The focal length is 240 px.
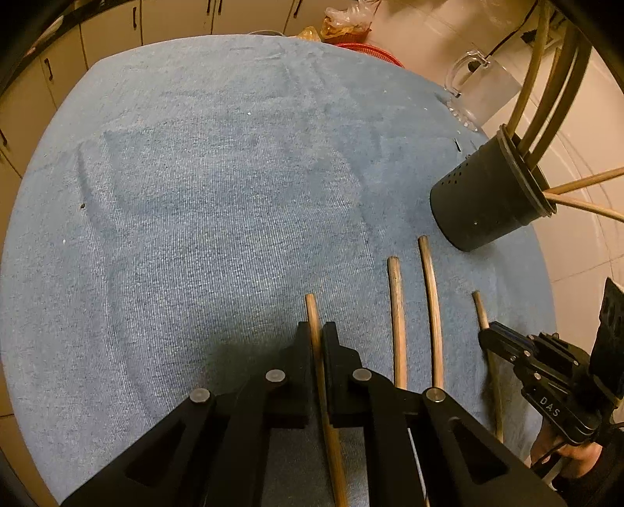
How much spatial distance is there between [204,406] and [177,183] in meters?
0.13

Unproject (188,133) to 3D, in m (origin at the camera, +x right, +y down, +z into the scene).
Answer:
(-0.091, -0.099, 0.140)

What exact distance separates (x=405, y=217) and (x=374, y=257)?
0.05m

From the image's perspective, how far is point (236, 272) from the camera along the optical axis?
125 mm

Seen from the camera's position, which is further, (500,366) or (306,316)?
(500,366)

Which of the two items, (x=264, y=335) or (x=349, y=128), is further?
(x=349, y=128)

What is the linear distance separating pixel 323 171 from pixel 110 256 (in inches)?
6.03

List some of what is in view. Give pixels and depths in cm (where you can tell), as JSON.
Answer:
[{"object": "wooden chopstick", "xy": [312, 312], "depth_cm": 12.9}, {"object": "holder", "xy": [487, 199], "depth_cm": 13.6}, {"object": "blue cloth", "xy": [194, 194], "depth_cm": 13.0}, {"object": "clear glass mug", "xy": [479, 90]}]

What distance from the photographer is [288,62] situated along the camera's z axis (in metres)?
0.20

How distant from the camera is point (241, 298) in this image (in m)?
0.12

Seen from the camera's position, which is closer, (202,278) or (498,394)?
(202,278)

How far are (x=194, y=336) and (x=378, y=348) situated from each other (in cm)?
10.5

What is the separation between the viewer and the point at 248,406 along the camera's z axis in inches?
2.48

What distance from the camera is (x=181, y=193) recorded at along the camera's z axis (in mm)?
127

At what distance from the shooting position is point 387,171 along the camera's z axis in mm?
186

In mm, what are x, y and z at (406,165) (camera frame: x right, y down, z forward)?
(88, -95, 197)

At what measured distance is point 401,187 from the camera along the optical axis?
18.4cm

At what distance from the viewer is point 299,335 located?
0.355 feet
